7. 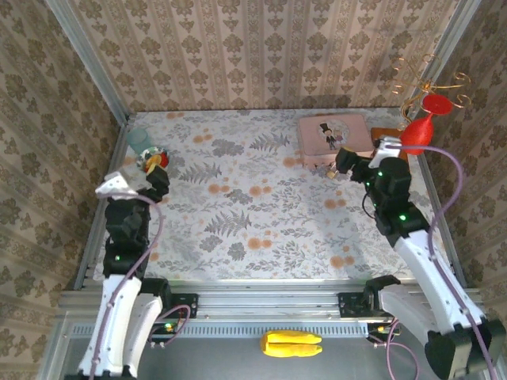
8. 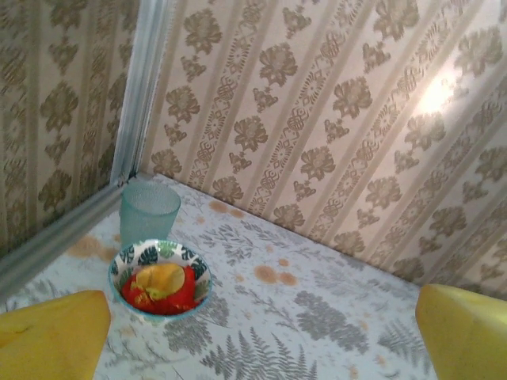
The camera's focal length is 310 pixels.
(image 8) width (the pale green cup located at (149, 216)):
7.2 cm
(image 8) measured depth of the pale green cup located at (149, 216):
39.5 cm
